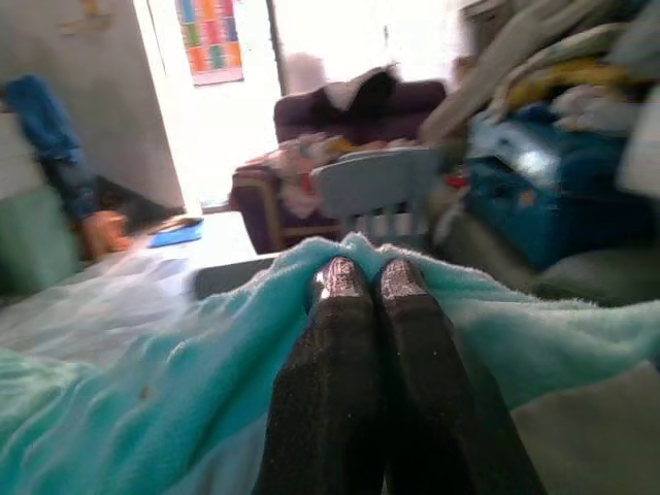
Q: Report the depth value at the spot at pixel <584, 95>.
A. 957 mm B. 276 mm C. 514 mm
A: A
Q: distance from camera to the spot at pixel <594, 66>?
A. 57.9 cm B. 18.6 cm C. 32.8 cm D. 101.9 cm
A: D
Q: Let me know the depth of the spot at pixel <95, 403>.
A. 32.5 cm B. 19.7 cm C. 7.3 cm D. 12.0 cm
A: D
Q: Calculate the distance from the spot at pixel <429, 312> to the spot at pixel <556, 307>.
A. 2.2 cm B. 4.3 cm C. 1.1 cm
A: B
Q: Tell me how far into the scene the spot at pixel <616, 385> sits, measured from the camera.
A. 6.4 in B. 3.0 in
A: B
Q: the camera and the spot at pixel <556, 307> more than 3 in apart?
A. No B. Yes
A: B
